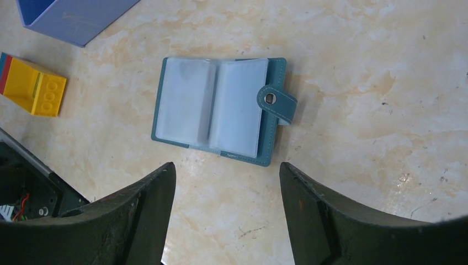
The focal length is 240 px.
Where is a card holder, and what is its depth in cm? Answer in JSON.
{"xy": [221, 110], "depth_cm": 25.2}
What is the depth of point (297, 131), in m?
0.232
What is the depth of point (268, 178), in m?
0.242
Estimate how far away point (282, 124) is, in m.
0.223
